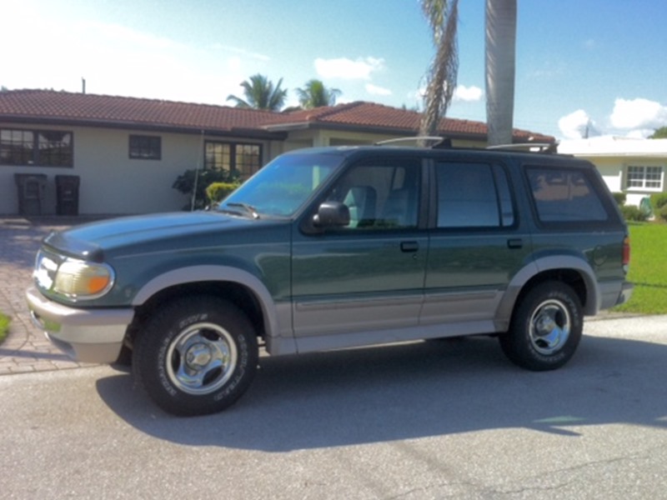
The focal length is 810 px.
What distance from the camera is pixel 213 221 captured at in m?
6.43

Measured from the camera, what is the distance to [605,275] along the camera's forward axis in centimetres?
793

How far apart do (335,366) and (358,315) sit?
4.07 ft

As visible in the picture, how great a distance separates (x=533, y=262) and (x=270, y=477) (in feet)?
11.8

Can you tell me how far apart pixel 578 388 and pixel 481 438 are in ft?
5.88

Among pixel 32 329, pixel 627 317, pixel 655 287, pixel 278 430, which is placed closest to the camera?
pixel 278 430

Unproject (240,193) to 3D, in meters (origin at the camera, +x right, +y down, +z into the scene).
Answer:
(-0.84, -0.51, 7.34)

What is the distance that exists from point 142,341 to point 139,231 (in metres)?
0.85

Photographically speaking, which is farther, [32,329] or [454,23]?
[454,23]

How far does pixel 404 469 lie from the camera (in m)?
5.05

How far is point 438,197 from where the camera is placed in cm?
707

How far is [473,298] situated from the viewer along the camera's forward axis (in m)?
7.13

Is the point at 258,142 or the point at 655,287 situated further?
the point at 258,142

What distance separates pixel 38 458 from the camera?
5.07 m

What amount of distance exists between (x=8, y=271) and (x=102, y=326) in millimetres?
7376

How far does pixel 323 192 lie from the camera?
256 inches

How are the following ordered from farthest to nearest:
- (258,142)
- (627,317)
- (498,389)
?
(258,142), (627,317), (498,389)

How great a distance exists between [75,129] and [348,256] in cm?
1783

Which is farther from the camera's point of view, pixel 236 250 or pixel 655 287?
pixel 655 287

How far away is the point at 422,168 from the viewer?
23.2ft

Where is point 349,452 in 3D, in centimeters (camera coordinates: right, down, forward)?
(11, 133, 535)

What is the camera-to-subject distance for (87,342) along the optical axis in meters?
5.61

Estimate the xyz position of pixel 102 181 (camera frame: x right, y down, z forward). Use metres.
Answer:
(-6.48, -1.93, 22.84)
